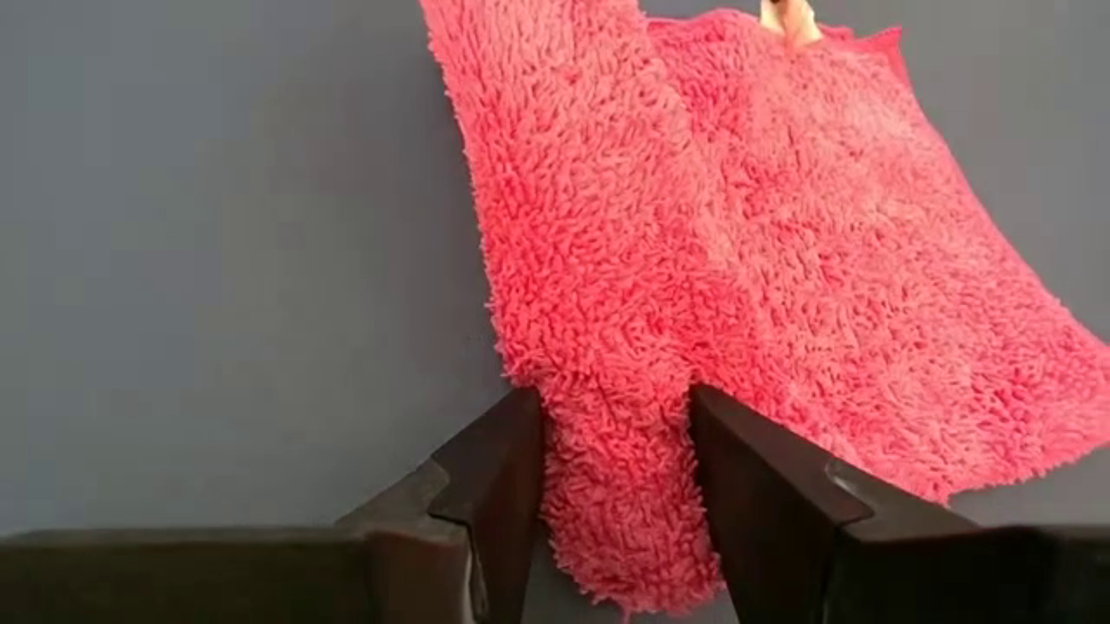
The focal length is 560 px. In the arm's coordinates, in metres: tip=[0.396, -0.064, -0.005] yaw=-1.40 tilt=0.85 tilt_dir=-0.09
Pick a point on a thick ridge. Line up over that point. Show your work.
Thick ridge: at (590, 260)
Going straight down, the gripper lands at: (611, 416)
Error right in the picture ≈ -0.009 m
Error up in the picture ≈ 0.025 m
Picture right, in the arm's axes = (cos(yaw), sin(yaw)) = (cos(-1.40), sin(-1.40)) = (0.170, -0.985)
Picture up, in the arm's axes = (-sin(yaw), cos(yaw)) = (0.985, 0.170)
Move = error right × picture right + error up × picture up = -0.009 × (0.170, -0.985) + 0.025 × (0.985, 0.170) = (0.023, 0.013) m
Target = tip + move = (0.396, -0.064) + (0.023, 0.013) = (0.419, -0.051) m
Distance to move = √(0.023² + 0.013²) = 0.026 m
Already lined up (within 0.02 m)? 0.026 ≥ 0.02, so no
